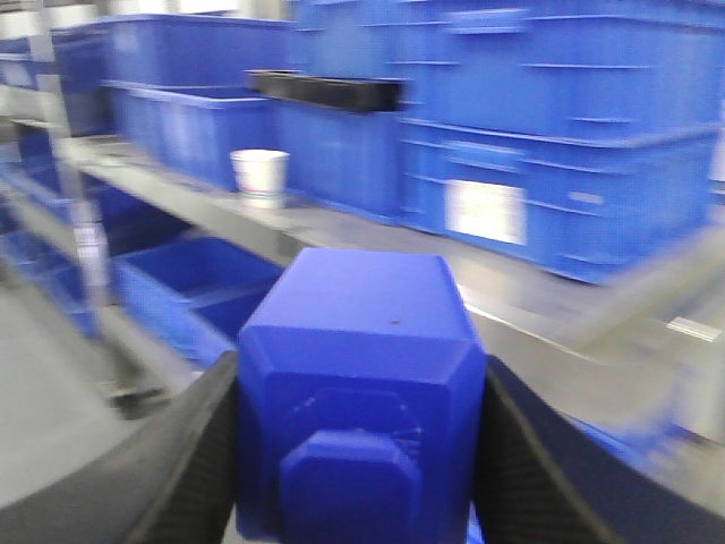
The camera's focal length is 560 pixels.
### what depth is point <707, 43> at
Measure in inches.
Point <707, 43> sits about 28.6 inches away.

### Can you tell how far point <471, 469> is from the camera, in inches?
It's roughly 4.1 inches from the lens.

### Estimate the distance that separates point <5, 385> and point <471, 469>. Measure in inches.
I'd say 113.2 inches.

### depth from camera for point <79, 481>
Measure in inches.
Around 2.8 inches.

